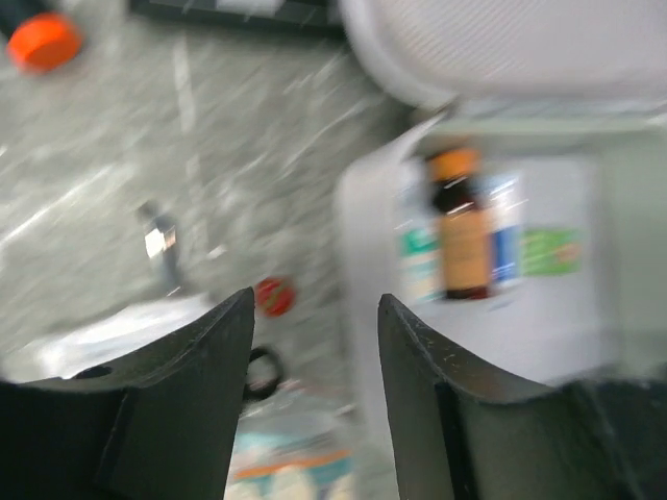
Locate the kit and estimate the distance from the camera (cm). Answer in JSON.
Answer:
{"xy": [365, 240], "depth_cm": 23.9}

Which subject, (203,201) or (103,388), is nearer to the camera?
(103,388)

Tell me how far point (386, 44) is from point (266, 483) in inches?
10.71

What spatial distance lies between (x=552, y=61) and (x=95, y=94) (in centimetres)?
26.4

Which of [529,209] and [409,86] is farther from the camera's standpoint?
[529,209]

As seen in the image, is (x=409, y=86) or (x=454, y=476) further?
(x=409, y=86)

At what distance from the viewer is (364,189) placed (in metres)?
0.240

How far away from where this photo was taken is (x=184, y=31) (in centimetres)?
25.2

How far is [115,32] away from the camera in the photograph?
24.0cm

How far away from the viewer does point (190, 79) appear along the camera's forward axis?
254 mm

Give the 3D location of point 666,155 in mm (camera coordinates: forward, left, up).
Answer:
(301, -250, 72)

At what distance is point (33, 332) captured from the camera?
22.9 cm

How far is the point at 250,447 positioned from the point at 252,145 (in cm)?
19.8

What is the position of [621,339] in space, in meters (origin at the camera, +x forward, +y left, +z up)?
(0.354, -0.254, -0.076)

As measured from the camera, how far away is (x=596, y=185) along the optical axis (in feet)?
1.168

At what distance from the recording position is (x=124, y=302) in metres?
0.244

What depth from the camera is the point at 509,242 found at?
0.288 m

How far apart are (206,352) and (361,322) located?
17.8 cm
